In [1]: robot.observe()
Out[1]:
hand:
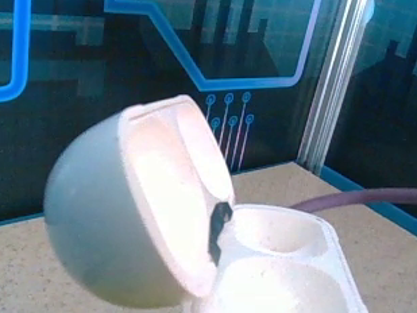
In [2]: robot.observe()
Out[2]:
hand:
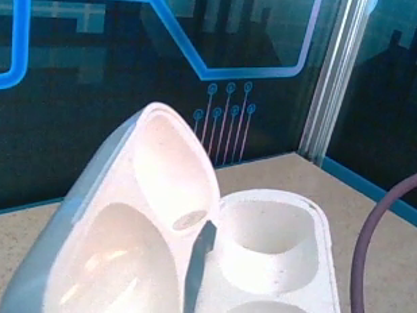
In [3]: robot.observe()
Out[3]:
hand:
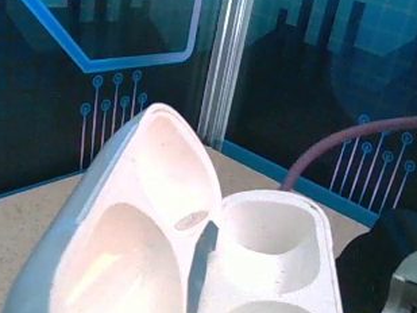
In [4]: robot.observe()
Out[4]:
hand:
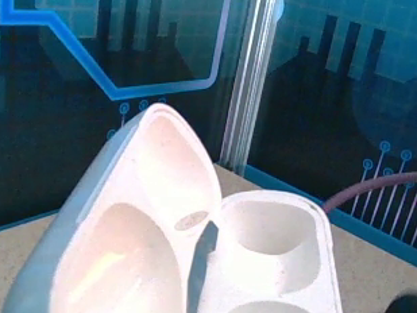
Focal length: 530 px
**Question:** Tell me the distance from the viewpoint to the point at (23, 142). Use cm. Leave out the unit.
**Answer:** 67.7

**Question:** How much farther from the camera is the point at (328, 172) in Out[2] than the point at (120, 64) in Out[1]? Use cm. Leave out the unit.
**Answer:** 30.3

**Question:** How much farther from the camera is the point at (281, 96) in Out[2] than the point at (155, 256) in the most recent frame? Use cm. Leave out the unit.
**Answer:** 81.9

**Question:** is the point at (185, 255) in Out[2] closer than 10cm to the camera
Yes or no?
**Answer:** yes

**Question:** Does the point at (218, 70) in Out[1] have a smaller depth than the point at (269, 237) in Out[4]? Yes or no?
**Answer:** no

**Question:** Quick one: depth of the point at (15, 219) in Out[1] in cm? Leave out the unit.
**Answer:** 66.3

